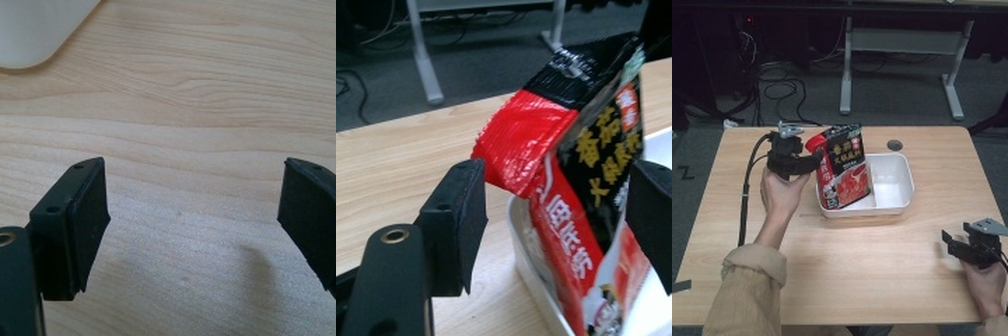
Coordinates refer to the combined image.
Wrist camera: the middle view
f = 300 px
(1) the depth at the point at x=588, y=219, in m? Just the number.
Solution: 0.179
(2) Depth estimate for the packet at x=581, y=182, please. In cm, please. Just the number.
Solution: 17.6
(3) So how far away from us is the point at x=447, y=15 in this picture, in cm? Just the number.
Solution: 190.3
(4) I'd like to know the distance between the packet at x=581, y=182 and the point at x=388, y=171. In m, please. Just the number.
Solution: 0.238
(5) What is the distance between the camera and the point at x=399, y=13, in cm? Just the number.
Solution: 172.7
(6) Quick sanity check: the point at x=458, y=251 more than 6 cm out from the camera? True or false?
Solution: True.
